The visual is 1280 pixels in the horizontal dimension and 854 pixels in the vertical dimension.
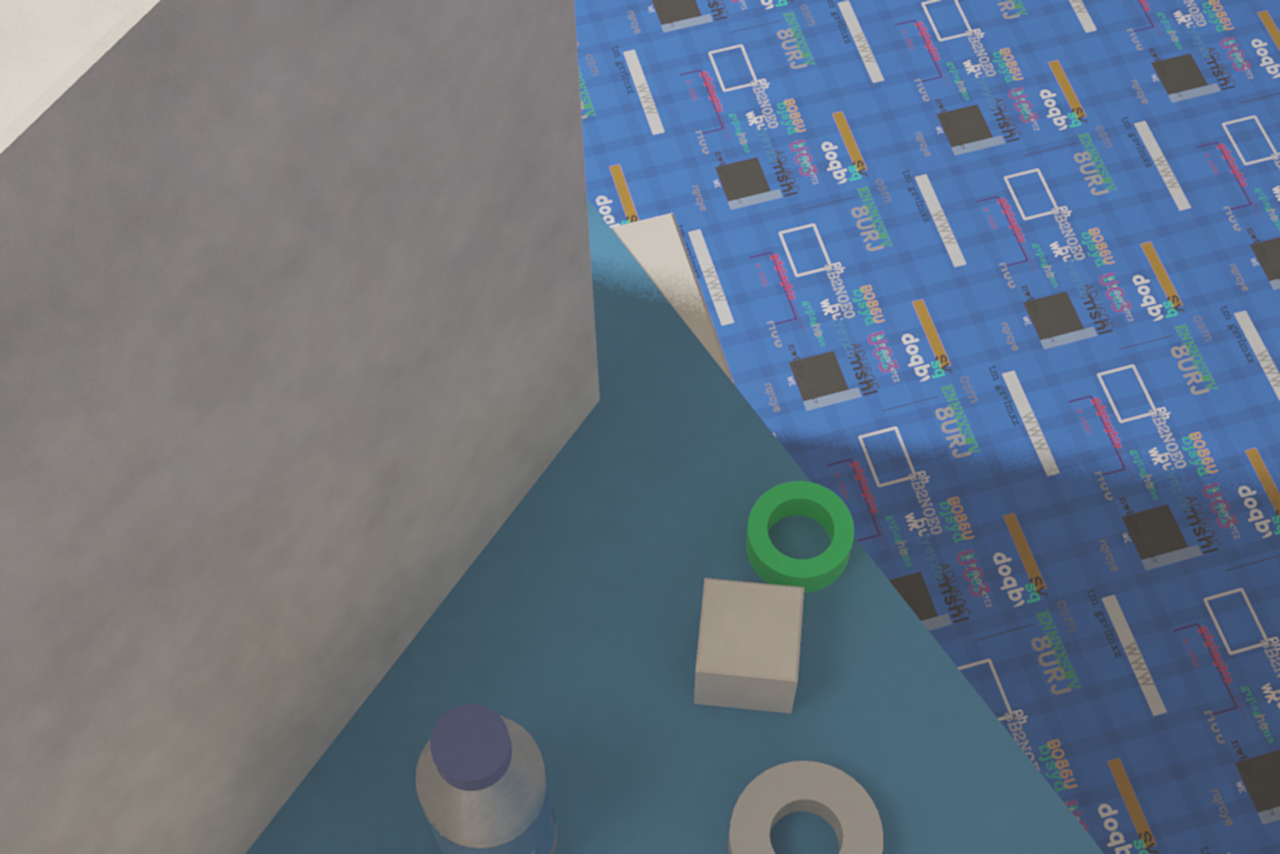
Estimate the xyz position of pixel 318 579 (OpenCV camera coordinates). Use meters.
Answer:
(-0.127, 0.060, 0.691)

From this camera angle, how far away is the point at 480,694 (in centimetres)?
81.0

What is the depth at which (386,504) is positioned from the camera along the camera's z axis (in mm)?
712

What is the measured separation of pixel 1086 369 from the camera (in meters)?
1.789

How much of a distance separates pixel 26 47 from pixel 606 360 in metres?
0.495

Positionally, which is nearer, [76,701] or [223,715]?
[76,701]

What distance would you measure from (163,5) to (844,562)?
482 millimetres

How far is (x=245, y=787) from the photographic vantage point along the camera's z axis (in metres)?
0.736

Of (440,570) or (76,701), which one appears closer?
(76,701)

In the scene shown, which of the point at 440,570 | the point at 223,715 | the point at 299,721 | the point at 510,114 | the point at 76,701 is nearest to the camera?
the point at 76,701

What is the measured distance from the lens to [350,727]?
0.803 meters

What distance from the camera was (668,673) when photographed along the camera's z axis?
81.4 cm

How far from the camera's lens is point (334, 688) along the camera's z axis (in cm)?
76.7

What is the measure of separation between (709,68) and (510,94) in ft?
4.585

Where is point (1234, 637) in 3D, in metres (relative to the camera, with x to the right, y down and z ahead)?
(0.561, 0.199, 1.650)

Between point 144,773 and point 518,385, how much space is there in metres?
0.234

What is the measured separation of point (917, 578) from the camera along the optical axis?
168.2 centimetres
